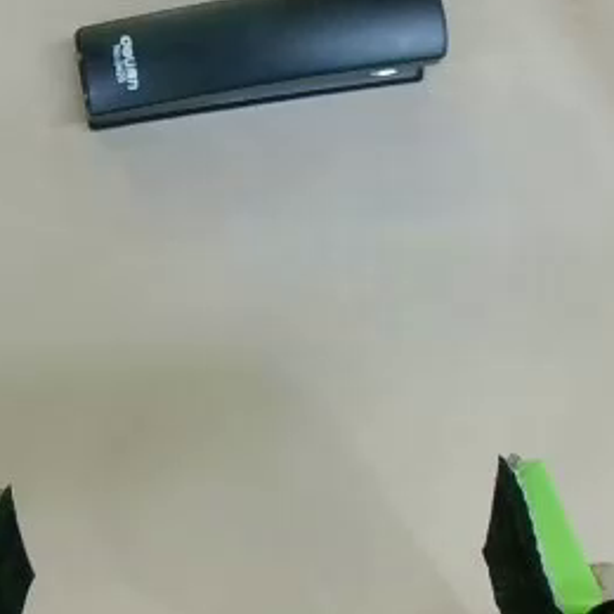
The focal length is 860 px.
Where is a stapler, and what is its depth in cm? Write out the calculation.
Location: (256, 48)
Edge pixels: (81, 76), (445, 21)
Size in the image = √((445 - 81)² + (76 - 21)²) = 368 px
Real size ≈ 11.2 cm
Depth = focal length × real size / size in the image = 860 × 11.2 / 368 = 26.2 cm
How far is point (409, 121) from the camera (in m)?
0.301
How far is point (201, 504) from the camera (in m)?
0.301
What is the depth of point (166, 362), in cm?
29.7
